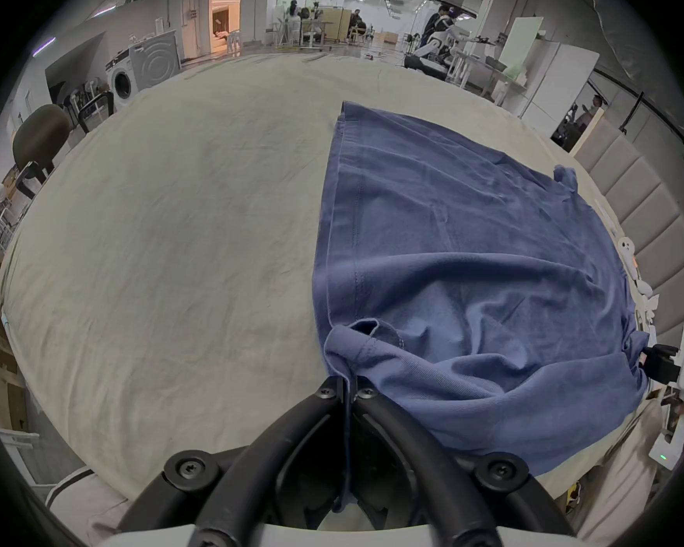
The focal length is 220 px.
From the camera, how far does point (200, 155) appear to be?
172mm

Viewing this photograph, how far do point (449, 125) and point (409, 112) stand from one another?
0.073 m

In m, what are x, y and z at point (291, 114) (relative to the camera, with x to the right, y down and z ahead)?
(-0.064, -0.200, 0.228)

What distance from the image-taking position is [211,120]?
0.698ft

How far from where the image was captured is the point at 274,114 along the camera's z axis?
0.225 metres

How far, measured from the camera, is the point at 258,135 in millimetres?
195

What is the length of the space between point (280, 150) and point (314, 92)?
200 millimetres

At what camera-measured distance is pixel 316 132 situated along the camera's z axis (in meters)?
0.208

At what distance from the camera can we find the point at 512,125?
464 mm

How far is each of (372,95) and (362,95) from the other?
2.3 centimetres

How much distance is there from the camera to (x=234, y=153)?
176 millimetres

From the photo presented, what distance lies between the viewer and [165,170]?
0.159 meters

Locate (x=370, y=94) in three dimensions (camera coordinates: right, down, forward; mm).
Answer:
(48, -317, 307)

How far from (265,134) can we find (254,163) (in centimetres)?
5.6

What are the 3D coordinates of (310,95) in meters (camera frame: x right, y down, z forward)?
(-0.050, -0.277, 0.271)

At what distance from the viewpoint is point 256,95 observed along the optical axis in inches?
10.40
